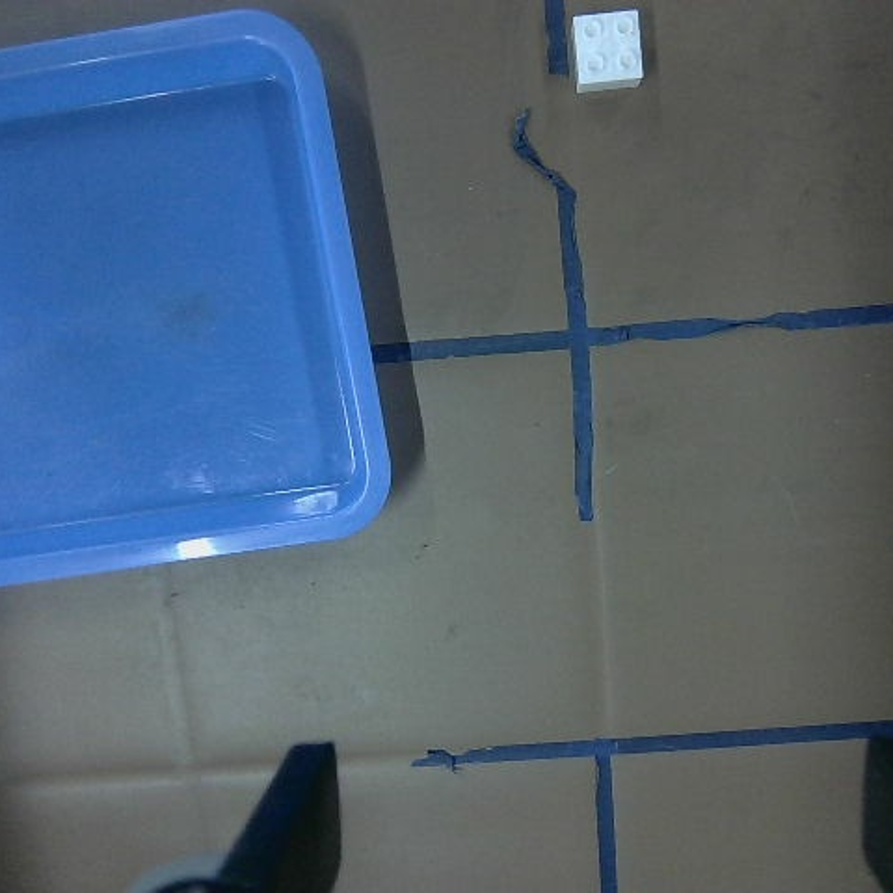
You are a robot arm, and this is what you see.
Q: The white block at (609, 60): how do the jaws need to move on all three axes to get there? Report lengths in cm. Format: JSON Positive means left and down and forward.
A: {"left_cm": -2.5, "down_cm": -21.5, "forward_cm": 28.6}
